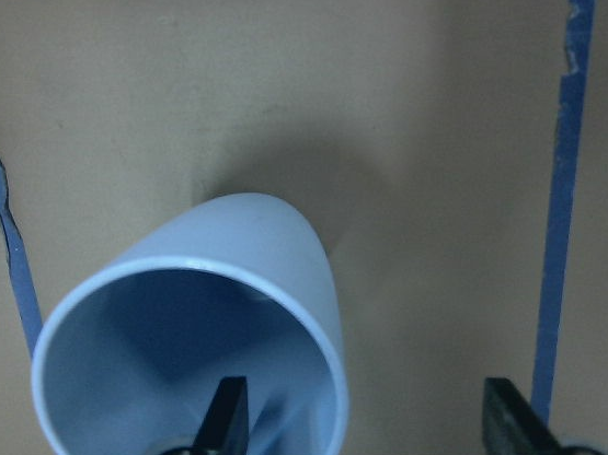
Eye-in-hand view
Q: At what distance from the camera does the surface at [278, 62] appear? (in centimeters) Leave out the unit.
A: 20.1
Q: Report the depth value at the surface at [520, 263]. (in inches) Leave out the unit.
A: 8.7
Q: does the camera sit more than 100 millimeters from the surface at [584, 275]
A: yes
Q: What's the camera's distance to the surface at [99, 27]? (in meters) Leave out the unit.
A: 0.201
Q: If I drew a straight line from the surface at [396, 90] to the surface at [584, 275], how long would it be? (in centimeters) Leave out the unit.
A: 11.8
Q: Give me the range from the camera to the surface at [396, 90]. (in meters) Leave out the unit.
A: 0.201
